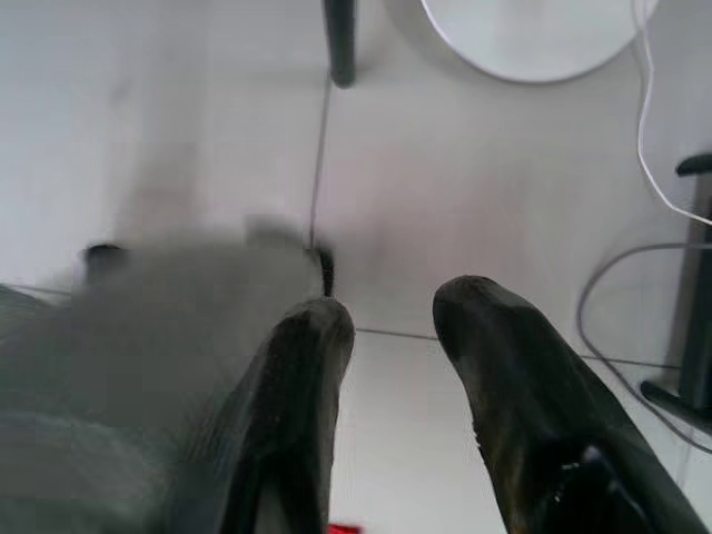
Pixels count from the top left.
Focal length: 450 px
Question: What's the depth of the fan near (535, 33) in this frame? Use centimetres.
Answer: 58.1

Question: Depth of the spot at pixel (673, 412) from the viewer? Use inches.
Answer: 21.8

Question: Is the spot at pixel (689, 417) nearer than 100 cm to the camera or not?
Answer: yep

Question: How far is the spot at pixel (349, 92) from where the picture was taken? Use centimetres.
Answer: 58.9

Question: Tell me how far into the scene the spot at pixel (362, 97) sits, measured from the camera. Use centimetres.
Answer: 59.0

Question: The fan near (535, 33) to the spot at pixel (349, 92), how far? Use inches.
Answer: 9.9

